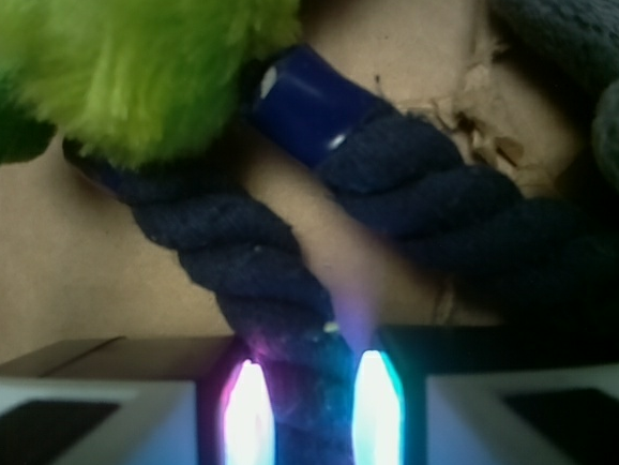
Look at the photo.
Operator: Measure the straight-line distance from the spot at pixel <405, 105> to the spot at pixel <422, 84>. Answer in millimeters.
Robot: 5 millimeters
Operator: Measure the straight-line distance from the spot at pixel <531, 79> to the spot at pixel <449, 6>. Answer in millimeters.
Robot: 20 millimeters
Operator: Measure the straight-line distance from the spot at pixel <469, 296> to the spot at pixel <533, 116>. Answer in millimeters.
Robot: 34 millimeters
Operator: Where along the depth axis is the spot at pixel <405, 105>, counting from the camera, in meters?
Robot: 0.063 meters
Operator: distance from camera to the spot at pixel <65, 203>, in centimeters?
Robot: 6.7 centimeters
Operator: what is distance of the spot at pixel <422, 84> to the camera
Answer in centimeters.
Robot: 6.3 centimeters
